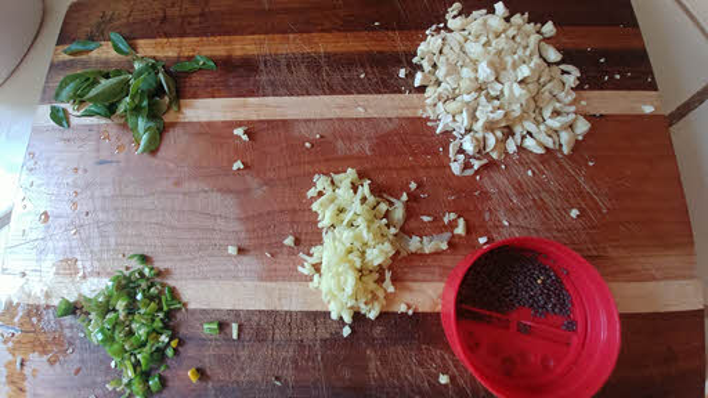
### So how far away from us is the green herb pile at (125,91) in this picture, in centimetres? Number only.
24.3

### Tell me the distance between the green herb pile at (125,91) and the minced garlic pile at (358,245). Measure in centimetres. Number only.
13.8

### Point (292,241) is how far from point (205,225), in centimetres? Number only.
4.2

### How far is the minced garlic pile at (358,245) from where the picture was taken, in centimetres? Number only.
21.4

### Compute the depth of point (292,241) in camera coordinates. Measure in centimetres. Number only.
22.6

